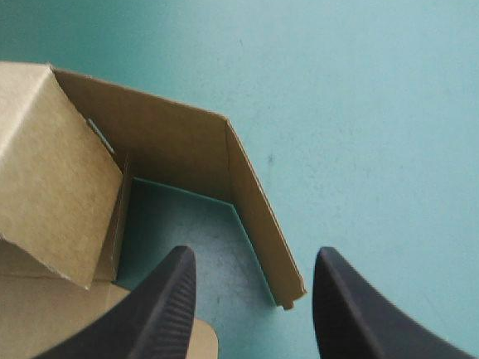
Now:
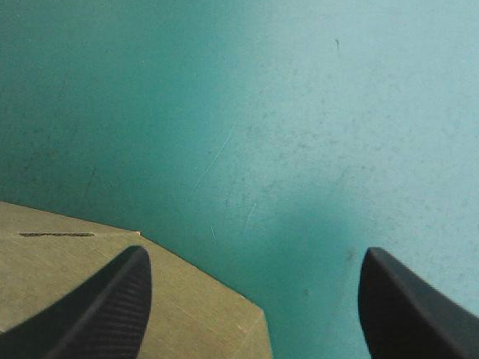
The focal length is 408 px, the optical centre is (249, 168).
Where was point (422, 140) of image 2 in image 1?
[299, 88]
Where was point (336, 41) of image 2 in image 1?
[240, 41]
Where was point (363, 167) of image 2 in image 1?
[269, 107]
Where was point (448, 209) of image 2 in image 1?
[322, 123]
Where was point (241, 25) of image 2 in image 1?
[180, 36]
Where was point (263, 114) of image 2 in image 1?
[201, 84]
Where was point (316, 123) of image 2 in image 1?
[236, 86]
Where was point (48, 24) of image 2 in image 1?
[40, 44]
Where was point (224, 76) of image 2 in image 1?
[173, 65]
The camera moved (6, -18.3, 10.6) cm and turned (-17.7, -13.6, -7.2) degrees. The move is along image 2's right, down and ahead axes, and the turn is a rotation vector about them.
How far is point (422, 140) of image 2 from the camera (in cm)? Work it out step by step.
In image 1: (299, 88)
Lens distortion: small
Corrected for the turn = (299, 88) rotated by (17.7, 13.6, 7.2) degrees = (437, -52)
Shift in y = -52 - 140 = -192 px
Pixels from centre = -52 - 168 = -220 px
Depth = (focal length * move down - pixels from centre * move ahead) / shift = (408 * (-18.3) - (-220) * 10.6) / (-192) = (-7466.4 - (-2332)) / (-192) = -5134.4 / (-192) = 26.7 cm
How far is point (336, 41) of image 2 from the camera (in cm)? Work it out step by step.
In image 1: (240, 41)
Lens distortion: small
Corrected for the turn = (240, 41) rotated by (17.7, 13.6, 7.2) degrees = (374, -118)
Shift in y = -118 - 41 = -159 px
Pixels from centre = -118 - 168 = -286 px
Depth = (focal length * move down - pixels from centre * move ahead) / shift = (408 * (-18.3) - (-286) * 10.6) / (-159) = (-7466.4 - (-3031.6)) / (-159) = -4434.8 / (-159) = 27.9 cm
